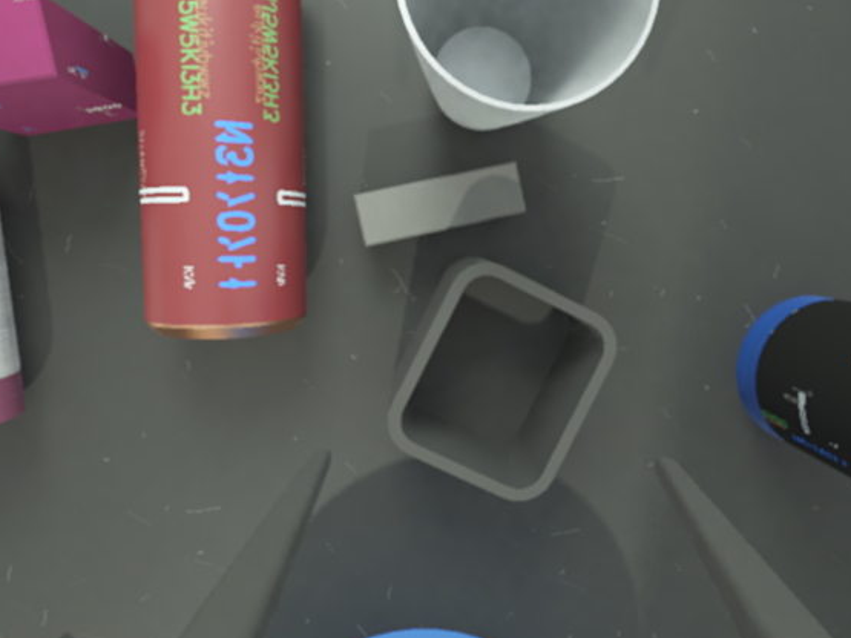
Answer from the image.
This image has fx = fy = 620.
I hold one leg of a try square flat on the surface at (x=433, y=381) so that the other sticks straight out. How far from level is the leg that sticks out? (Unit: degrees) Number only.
90
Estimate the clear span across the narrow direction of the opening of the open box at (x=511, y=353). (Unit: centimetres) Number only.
5.2
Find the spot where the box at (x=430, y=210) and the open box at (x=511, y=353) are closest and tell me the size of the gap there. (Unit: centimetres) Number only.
1.3
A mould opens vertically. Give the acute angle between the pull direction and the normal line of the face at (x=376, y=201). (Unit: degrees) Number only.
1
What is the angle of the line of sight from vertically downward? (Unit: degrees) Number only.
8
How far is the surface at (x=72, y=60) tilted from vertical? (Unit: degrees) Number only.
0
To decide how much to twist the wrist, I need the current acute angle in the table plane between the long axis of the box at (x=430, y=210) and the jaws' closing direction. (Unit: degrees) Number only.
14
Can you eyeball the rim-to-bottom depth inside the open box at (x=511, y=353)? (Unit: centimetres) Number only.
4.6
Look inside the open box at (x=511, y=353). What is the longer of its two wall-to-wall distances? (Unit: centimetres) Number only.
6.2
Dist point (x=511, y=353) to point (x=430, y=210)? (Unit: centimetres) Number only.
6.9
